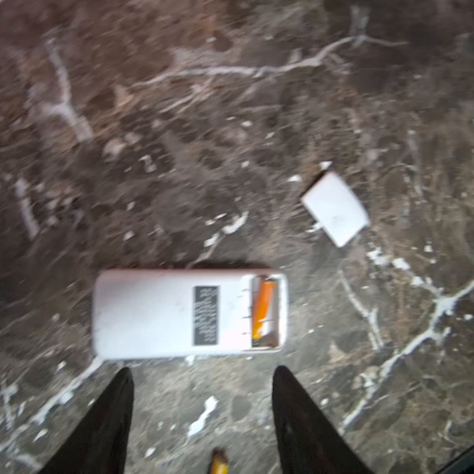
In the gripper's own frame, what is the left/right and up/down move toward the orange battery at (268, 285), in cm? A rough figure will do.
right 5 cm, down 3 cm

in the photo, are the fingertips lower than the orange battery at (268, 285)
yes

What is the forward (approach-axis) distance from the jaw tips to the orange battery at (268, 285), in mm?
roughly 89 mm

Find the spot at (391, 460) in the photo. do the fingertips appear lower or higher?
higher

